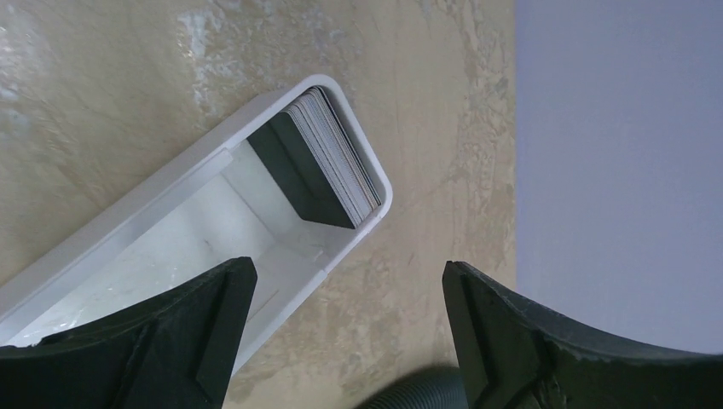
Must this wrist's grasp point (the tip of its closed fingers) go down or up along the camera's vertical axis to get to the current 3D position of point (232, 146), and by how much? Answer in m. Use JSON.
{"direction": "up", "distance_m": 0.052}

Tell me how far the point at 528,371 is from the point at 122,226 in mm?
152

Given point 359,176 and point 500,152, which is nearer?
point 359,176

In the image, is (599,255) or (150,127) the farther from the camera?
(599,255)

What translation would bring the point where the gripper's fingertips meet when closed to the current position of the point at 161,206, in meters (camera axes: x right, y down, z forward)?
(-0.079, -0.025, 0.005)

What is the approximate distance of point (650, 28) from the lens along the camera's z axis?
1.008 ft

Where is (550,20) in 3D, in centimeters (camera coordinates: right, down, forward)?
(18.0, -18.5, 35.7)

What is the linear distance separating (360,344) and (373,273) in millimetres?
70

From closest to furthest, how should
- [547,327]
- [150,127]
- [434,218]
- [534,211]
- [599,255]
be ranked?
[547,327] < [150,127] < [434,218] < [599,255] < [534,211]

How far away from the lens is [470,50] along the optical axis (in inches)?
13.50

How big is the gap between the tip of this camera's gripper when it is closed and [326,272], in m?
0.070

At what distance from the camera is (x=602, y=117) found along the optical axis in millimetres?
356

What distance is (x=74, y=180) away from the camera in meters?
0.180

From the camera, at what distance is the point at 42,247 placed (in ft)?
0.584

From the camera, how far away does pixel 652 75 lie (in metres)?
0.317

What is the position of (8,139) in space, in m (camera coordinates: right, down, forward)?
(-0.160, -0.031, 0.162)

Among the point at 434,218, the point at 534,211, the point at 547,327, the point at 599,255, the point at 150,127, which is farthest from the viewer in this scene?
the point at 534,211

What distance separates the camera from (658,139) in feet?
1.084

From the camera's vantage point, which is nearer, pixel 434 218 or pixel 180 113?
pixel 180 113

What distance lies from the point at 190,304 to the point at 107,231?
0.082 metres

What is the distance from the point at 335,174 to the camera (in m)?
0.210

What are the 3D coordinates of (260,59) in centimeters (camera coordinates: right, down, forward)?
(-6.5, -9.1, 22.3)

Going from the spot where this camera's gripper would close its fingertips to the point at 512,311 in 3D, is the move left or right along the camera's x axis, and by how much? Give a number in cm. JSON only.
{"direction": "right", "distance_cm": 4.4}

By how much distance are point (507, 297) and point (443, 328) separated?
13.58 inches

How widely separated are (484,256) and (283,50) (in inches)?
12.94

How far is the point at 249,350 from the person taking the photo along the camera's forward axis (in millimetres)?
186

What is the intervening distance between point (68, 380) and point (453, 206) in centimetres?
35.2
